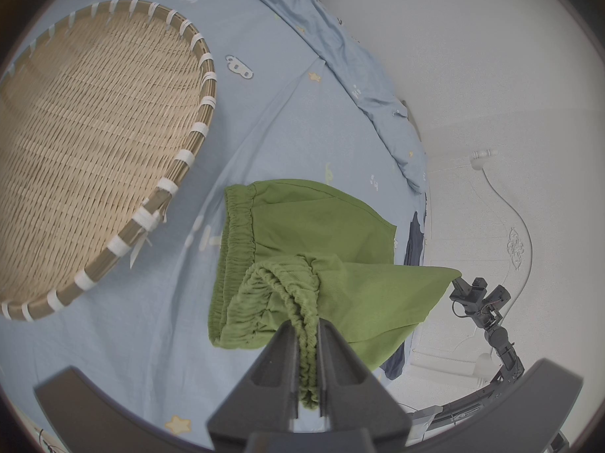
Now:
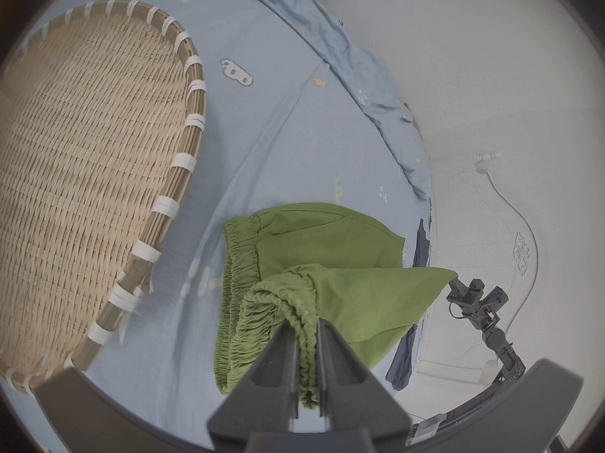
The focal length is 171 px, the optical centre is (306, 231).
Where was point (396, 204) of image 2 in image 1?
[388, 194]
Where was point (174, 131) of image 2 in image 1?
[189, 112]
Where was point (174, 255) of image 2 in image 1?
[180, 212]
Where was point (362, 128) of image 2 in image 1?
[355, 120]
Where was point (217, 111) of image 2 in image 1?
[222, 99]
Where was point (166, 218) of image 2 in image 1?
[184, 164]
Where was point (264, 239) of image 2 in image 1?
[259, 205]
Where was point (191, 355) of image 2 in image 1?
[188, 306]
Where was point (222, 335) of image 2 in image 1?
[217, 289]
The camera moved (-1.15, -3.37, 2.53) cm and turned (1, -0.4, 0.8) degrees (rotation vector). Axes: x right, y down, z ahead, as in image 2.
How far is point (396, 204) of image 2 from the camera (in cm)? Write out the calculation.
In image 1: (388, 194)
Lens distortion: too large to triangulate
Estimated depth ≈ 49.7 cm
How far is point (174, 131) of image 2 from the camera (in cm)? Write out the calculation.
In image 1: (189, 112)
Lens distortion: too large to triangulate
Estimated depth ≈ 9.8 cm
